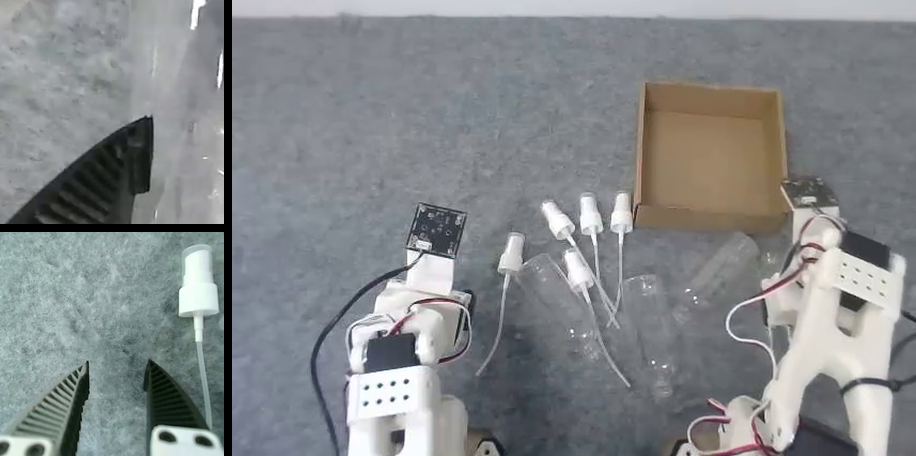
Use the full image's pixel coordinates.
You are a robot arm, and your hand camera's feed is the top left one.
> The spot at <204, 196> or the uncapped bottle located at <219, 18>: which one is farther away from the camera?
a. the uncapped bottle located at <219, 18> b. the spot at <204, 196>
b
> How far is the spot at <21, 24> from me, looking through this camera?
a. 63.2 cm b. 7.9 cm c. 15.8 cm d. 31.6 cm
c
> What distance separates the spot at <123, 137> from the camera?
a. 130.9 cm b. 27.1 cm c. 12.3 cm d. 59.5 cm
c
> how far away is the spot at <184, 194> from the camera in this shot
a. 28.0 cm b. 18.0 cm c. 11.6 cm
b
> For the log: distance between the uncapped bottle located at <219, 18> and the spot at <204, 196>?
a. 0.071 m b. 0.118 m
a
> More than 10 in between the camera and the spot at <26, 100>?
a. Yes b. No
b
